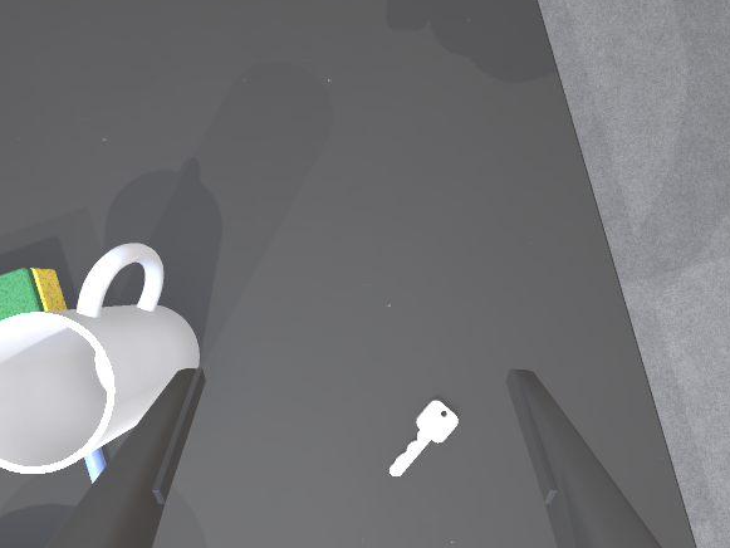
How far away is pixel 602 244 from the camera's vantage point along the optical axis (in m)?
0.300

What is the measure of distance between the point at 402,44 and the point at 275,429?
0.260 m

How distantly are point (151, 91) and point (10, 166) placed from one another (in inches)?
4.07

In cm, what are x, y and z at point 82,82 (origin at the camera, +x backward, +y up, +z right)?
(-30.4, 12.5, -18.5)

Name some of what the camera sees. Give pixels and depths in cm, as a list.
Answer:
- mug [60, 377]: 26.1 cm
- key [426, 432]: 29.4 cm

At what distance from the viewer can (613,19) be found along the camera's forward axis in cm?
119.0

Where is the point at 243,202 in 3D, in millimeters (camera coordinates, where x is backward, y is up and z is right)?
(-302, 46, -79)

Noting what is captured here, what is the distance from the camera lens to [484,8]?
30.5 cm

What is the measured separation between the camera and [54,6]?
1.004 ft

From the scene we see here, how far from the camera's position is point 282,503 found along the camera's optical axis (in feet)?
0.972

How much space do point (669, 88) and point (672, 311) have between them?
22.01 inches

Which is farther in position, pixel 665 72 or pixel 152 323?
pixel 665 72

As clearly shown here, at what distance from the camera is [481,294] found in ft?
0.983

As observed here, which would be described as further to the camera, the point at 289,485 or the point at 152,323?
the point at 289,485

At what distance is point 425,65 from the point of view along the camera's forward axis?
0.998ft

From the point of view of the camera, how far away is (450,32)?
30.5 centimetres

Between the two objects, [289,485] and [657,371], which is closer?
[289,485]

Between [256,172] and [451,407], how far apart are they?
19.4 centimetres
